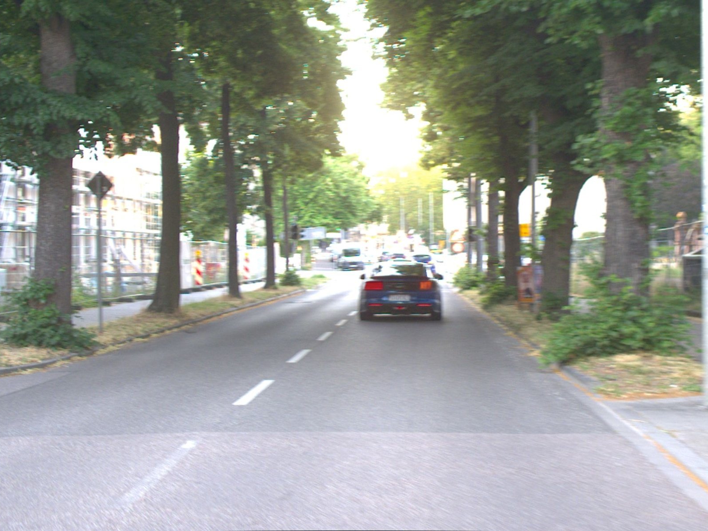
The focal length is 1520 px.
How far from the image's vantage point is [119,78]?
23.9 metres

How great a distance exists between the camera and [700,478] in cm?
996

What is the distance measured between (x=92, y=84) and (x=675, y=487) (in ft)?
53.4

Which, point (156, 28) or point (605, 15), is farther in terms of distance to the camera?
point (156, 28)

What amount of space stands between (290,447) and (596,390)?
5634 mm

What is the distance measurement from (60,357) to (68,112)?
148 inches

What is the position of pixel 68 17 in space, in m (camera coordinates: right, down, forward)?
(-4.40, -3.80, 23.30)

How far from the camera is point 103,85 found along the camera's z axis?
977 inches

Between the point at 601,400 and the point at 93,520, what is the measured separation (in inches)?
311

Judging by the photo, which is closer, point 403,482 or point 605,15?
point 403,482

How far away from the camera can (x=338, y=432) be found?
12403 mm

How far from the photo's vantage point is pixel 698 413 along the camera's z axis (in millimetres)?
13680

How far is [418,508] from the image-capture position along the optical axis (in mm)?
8708

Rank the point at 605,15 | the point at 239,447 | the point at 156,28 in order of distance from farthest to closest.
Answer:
the point at 156,28
the point at 605,15
the point at 239,447

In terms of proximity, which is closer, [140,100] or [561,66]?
[140,100]

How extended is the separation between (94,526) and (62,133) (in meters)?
16.2

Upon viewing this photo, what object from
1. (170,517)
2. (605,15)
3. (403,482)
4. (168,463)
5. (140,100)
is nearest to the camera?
(170,517)

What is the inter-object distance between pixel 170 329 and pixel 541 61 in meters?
9.27

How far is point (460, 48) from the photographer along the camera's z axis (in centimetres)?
4275

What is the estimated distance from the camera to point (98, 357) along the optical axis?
923 inches

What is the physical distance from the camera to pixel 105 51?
25179 millimetres

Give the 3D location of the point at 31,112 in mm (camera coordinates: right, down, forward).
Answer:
(-4918, -2314, 23075)

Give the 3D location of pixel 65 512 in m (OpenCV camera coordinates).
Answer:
(-1.68, 1.43, 8.84)
